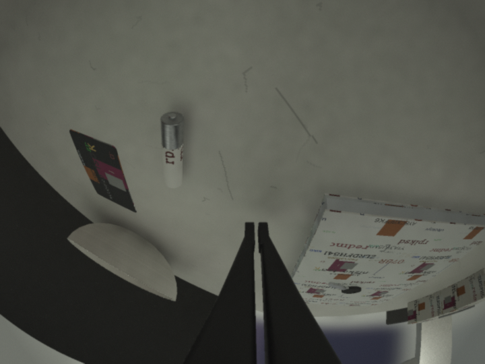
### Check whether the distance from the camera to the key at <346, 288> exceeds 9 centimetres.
Yes

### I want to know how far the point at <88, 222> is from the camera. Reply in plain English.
The distance between the lens and the point at <88, 222> is 42.1 centimetres.

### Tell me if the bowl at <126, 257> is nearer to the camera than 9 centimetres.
No

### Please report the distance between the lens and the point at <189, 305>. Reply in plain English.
The camera depth at the point at <189, 305> is 55.3 centimetres.

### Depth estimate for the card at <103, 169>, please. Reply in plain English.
The card at <103, 169> appears at a camera distance of 13.5 centimetres.

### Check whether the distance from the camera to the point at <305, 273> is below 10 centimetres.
No

